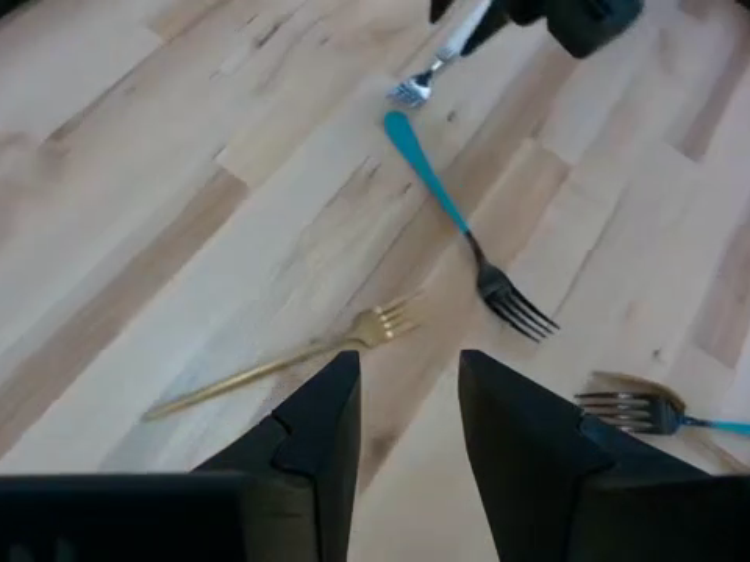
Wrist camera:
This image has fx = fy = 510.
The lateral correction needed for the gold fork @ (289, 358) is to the left.
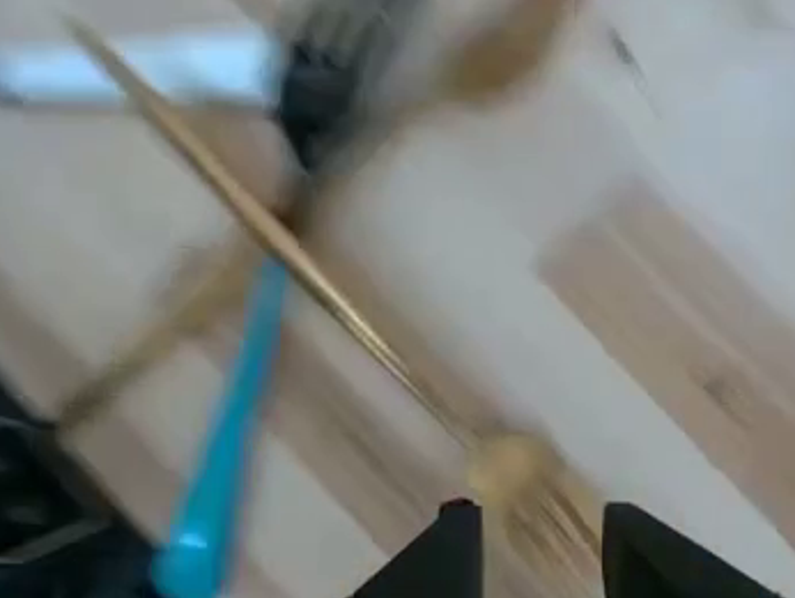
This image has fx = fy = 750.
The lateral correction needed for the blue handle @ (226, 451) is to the left.
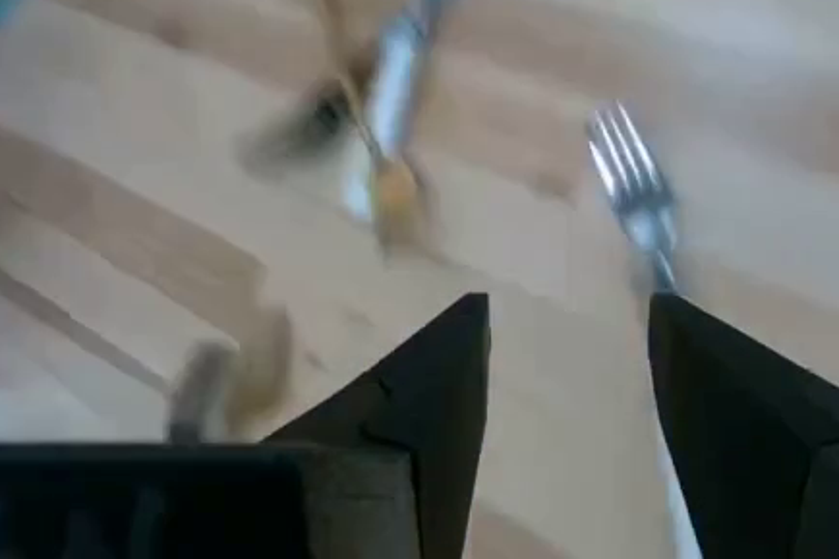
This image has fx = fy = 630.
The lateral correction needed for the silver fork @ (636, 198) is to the right.
